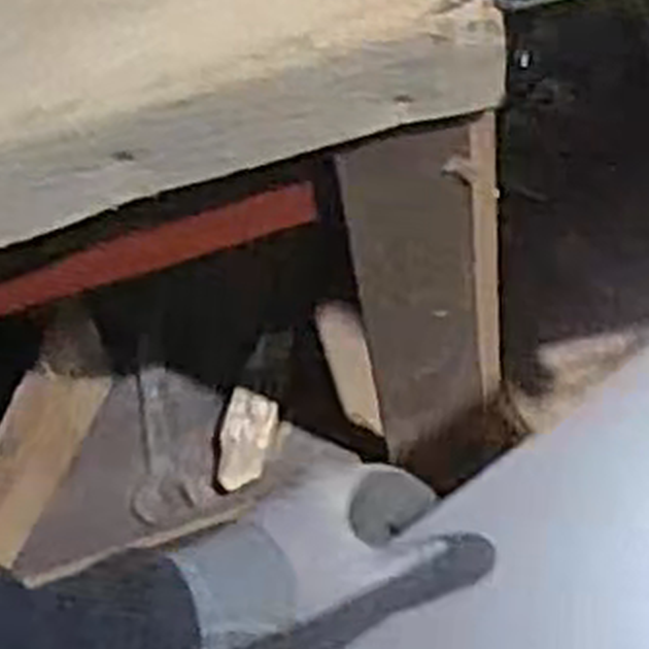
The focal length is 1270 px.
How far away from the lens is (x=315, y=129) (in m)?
0.822

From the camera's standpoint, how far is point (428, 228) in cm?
97.3

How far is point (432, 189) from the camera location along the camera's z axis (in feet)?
3.084

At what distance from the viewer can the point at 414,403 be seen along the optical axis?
112.3 centimetres

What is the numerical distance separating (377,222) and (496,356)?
25.6 cm

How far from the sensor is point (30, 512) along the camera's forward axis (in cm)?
126.2

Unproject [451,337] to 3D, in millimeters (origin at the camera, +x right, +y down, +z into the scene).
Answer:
(108, 10, 1082)

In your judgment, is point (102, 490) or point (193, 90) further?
point (102, 490)

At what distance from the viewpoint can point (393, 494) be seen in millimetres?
583

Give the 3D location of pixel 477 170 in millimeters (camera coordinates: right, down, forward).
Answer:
(112, -114, 927)

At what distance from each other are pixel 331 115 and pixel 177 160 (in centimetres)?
10.3

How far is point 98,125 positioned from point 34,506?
58.5 cm

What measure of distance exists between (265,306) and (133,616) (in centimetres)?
89.5

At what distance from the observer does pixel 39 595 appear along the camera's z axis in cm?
49.6

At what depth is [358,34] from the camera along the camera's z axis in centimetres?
77.6

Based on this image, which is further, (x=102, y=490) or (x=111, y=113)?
(x=102, y=490)

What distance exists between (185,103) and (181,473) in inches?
24.11

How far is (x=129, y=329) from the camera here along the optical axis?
1.334 m

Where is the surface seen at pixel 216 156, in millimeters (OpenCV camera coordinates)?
(-67, -105, 799)

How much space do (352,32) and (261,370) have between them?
2.274 ft
